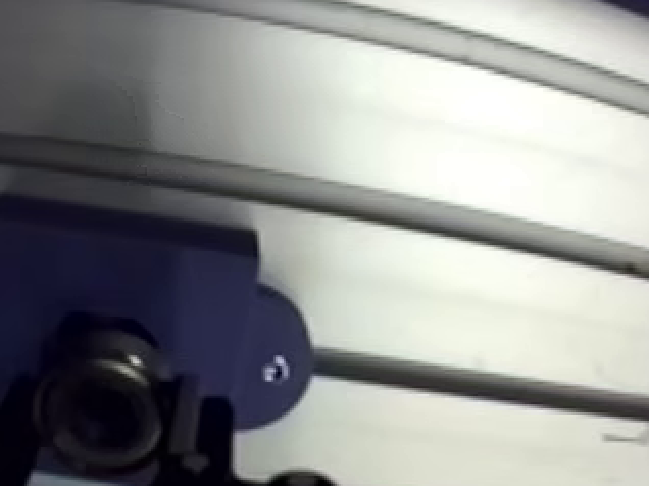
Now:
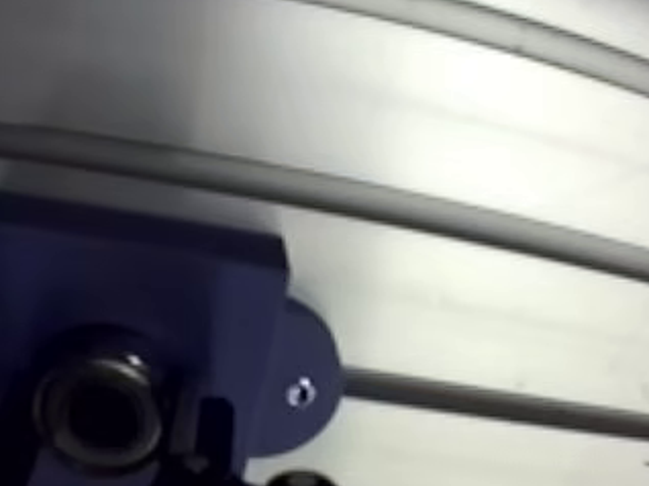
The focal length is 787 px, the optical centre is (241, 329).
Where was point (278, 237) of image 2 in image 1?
[252, 231]
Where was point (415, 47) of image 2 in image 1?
[370, 60]
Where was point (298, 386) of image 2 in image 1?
[273, 365]
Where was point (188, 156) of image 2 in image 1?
[172, 160]
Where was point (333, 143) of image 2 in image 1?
[299, 147]
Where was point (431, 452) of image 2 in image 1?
[399, 427]
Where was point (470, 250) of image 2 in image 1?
[426, 240]
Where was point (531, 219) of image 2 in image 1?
[482, 211]
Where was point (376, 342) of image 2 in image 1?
[344, 324]
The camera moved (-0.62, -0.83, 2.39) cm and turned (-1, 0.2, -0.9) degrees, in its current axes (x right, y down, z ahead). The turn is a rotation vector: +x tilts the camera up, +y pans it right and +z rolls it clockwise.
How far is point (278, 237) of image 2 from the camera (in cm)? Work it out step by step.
In image 1: (252, 231)
Lens distortion: small
Corrected for the turn = (252, 231) rotated by (1, -0.2, 0.9) degrees = (251, 217)
Shift in x = 251 − 278 = -27 px
Pixels from centre = 251 − 241 = 10 px
Depth = (focal length × move right − pixels from centre × move ahead) / shift = (787 × (-0.62) − 10 × 2.39) / (-27) = (-487.94 − 23.9) / (-27) = -511.84 / (-27) = 19.0 cm
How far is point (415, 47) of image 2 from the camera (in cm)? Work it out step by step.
In image 1: (370, 60)
Lens distortion: too large to triangulate
Estimated depth ≈ 17.4 cm
